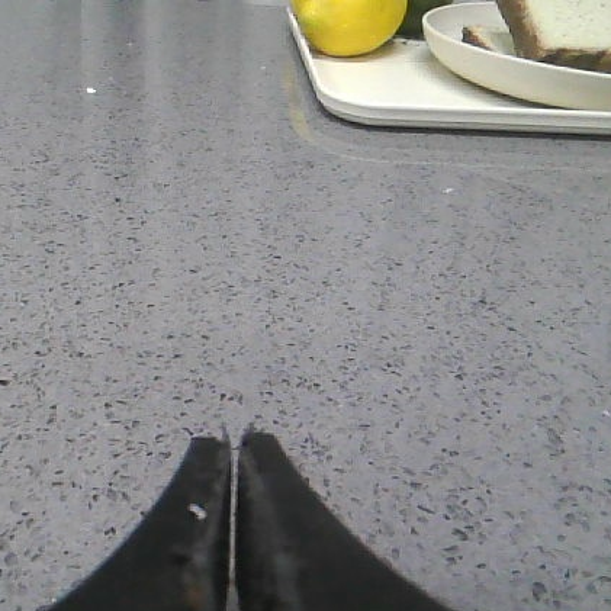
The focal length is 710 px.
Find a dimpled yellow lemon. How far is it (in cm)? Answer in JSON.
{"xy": [338, 28], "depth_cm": 46.5}
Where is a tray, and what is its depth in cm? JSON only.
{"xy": [396, 86], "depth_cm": 44.2}
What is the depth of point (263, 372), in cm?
21.1
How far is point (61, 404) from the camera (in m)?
0.20
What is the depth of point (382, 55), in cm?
50.1
